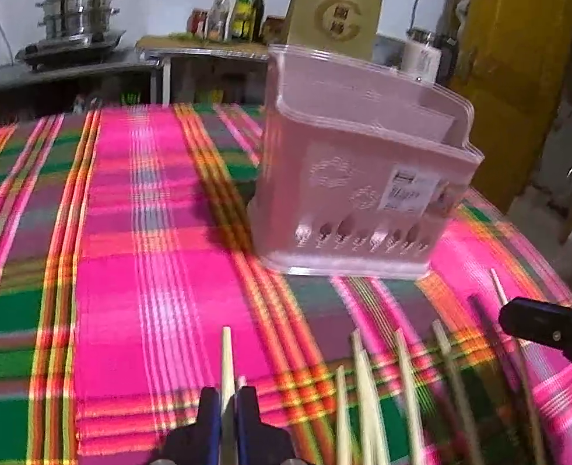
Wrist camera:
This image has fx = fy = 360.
Operator: The surface at <150, 72> or the surface at <210, 422>, farther from camera? Use a full sentence.
Robot: Given the surface at <150, 72> and the surface at <210, 422>, the farther one from the lens is the surface at <150, 72>.
Operator: how far apart the surface at <403, 109> and the surface at <281, 153>
Use a full sentence.
Robot: A string stretched from the surface at <403, 109> to the surface at <281, 153> would measure 103 millimetres.
Operator: How far is the surface at <195, 343> from me, looking through this camera? Use a full sentence.
Robot: From the lens, the surface at <195, 343> is about 185 millimetres away.
Operator: Does the camera see the surface at <281, 153> at a greater distance than the surface at <193, 28>?
Robot: no
Operator: How much distance separates the camera from the surface at <403, 109>? Use a full sentence.
Robot: Along the camera's viewing axis, the surface at <403, 109> is 241 millimetres out.
Operator: How far does the camera sit from the surface at <423, 346>? Use a full sentence.
Robot: Relative to the camera, the surface at <423, 346> sits at a depth of 219 millimetres.
